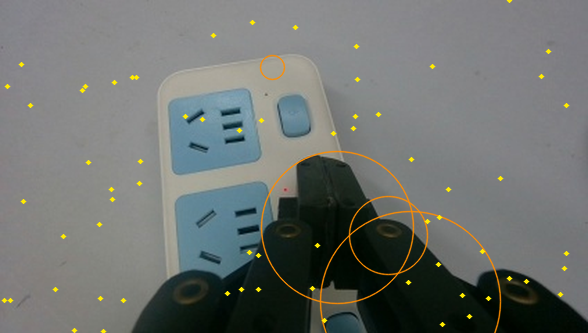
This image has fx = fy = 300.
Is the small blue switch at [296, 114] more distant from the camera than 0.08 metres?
Yes.
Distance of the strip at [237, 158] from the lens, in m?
0.117 metres.
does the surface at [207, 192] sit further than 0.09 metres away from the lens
Yes.
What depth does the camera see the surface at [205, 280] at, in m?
0.060 metres.
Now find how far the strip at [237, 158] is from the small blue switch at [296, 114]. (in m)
0.030 metres.
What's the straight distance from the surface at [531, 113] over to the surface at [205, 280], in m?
0.185 metres.
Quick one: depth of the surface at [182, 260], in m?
0.104 metres.
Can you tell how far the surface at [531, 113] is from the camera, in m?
0.161 metres.
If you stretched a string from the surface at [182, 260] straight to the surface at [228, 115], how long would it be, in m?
0.058 metres.
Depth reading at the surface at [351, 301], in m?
0.092 metres.
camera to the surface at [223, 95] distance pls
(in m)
0.127 metres.
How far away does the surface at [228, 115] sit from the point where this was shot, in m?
0.124 metres.
